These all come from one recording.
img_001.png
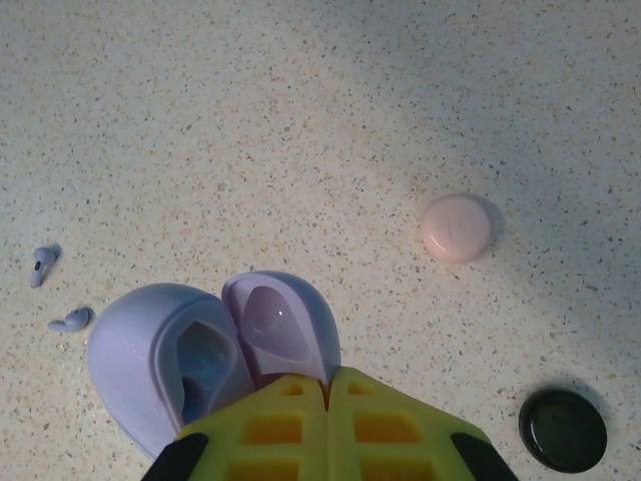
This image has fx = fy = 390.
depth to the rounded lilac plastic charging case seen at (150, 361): 67 millimeters
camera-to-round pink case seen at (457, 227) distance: 271 millimeters
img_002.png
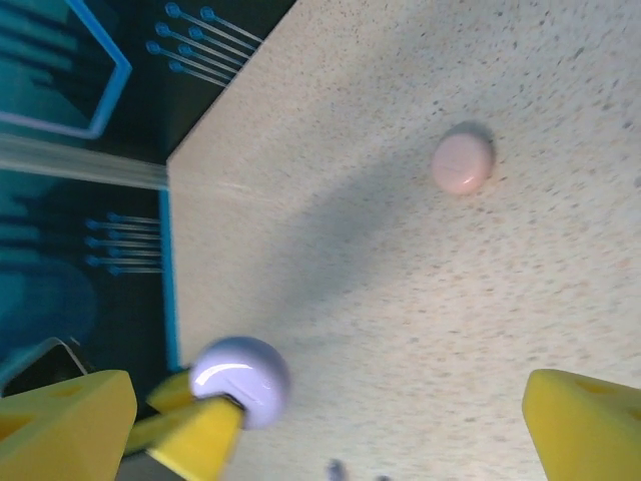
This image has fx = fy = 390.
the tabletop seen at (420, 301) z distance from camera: 339 millimeters
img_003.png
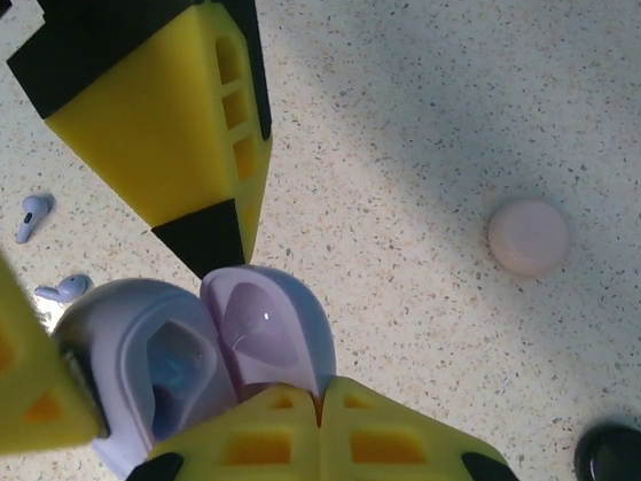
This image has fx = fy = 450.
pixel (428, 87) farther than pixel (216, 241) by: 206 millimeters
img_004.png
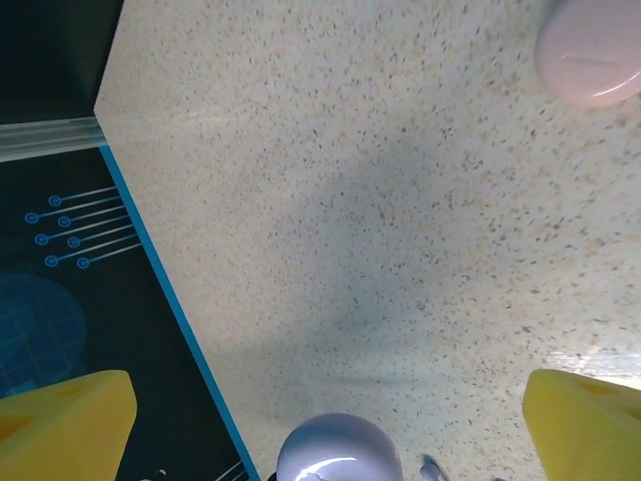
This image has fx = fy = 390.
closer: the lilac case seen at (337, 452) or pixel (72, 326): the lilac case seen at (337, 452)
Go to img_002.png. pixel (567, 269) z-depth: 255 millimeters
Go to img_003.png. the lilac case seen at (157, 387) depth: 76 millimeters
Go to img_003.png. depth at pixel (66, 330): 75 millimeters
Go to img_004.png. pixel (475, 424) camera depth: 285 millimeters
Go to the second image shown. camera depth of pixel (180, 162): 775 millimeters
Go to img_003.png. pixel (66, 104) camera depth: 99 millimeters
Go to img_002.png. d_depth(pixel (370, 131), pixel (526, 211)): 118 millimeters
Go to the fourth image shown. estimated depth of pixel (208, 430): 686 millimeters
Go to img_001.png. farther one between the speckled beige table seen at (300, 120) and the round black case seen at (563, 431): the speckled beige table
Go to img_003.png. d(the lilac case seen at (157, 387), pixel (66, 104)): 67 millimeters
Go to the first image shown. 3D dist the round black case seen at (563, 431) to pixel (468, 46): 293 millimeters
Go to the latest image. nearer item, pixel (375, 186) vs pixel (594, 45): pixel (594, 45)
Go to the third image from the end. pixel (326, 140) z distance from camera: 448 millimeters
